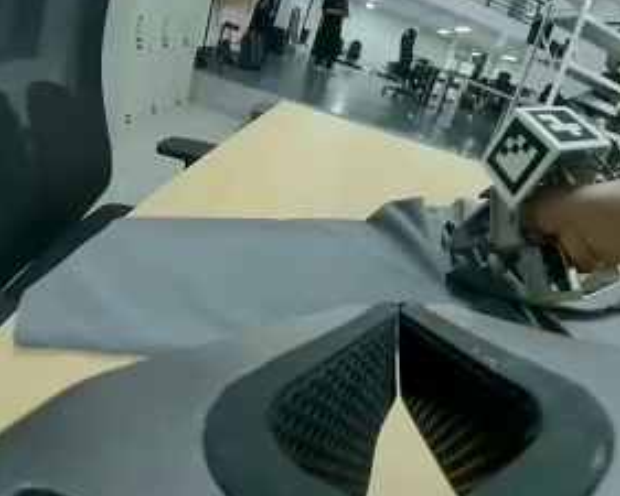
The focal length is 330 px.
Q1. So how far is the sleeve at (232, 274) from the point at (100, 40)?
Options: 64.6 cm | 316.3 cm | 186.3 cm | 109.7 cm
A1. 64.6 cm

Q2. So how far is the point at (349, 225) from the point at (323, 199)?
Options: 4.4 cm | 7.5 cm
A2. 7.5 cm

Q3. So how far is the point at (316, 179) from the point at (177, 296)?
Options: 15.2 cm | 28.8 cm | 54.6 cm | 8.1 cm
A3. 28.8 cm

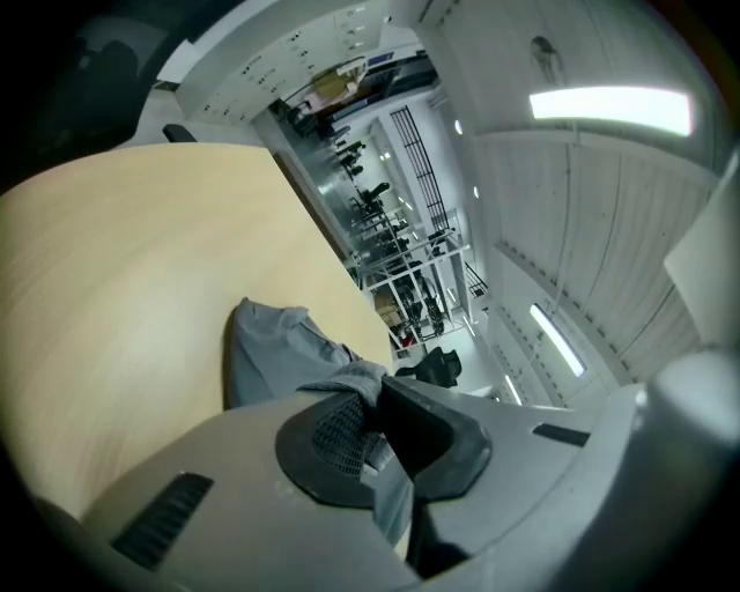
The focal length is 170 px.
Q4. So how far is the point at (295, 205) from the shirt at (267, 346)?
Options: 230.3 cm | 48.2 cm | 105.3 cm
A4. 48.2 cm

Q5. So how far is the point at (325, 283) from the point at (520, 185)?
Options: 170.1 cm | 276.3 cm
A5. 276.3 cm

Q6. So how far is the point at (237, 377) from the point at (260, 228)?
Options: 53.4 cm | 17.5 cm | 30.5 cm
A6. 30.5 cm

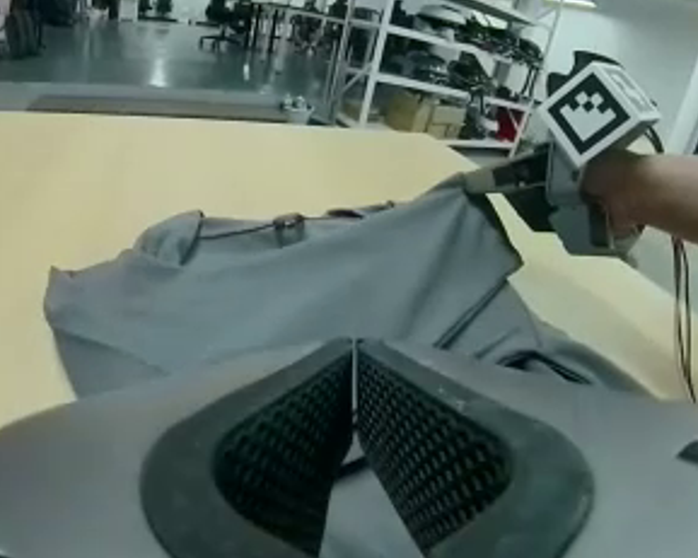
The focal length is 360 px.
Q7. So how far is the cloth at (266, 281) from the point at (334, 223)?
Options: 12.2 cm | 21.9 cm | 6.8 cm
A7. 12.2 cm

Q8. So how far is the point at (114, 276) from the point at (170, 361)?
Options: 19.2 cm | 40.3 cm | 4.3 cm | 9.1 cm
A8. 9.1 cm

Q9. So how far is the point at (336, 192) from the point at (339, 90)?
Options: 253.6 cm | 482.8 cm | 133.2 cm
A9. 253.6 cm

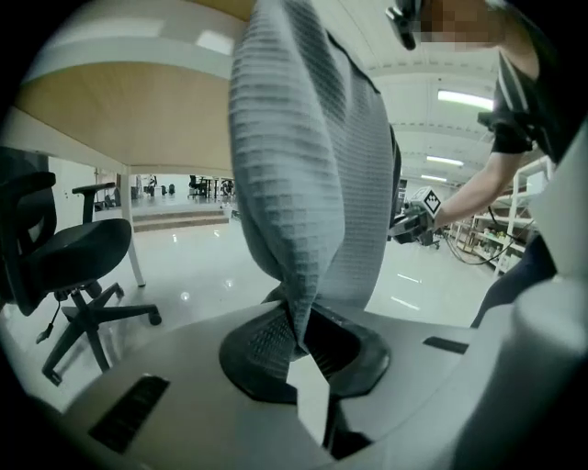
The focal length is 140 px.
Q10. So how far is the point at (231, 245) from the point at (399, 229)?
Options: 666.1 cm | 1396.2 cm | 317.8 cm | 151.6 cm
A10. 151.6 cm

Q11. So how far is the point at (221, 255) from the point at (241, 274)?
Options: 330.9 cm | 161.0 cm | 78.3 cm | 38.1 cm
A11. 38.1 cm

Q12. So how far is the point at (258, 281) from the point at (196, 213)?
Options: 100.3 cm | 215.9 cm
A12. 215.9 cm

